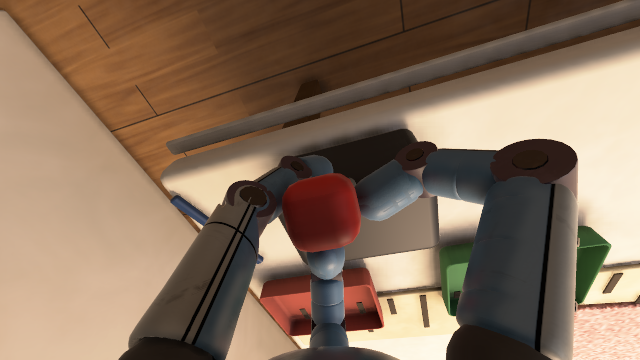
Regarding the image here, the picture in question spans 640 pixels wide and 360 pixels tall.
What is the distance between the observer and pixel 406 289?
1.279ft

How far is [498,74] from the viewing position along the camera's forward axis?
21.7 cm

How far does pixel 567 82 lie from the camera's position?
201mm

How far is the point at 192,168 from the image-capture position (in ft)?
0.911

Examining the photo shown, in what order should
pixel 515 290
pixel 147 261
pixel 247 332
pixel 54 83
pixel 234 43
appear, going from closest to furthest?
pixel 515 290 → pixel 234 43 → pixel 54 83 → pixel 147 261 → pixel 247 332

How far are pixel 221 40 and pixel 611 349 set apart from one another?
1244 mm

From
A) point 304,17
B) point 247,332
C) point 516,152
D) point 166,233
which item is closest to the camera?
point 516,152

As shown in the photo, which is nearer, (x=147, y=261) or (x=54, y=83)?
(x=54, y=83)

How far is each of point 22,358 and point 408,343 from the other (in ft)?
3.438

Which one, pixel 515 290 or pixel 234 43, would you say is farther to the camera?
pixel 234 43

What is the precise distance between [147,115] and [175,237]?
2.039 ft

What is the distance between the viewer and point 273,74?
0.890m

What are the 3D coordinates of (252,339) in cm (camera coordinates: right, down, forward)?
(-47.0, 111.1, 168.3)

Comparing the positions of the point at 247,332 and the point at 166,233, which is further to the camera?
the point at 247,332

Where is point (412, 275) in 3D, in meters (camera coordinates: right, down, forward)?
(0.141, 0.145, 0.367)

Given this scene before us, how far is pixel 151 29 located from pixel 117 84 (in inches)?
11.04

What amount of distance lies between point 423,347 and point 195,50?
110.4 centimetres

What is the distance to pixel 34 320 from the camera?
2.351ft

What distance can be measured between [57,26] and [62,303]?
3.067 ft

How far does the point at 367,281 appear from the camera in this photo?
332mm

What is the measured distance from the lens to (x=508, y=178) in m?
0.064

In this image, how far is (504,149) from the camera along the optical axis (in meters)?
0.070

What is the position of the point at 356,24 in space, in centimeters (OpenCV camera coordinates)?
(11.9, -50.7, 78.8)
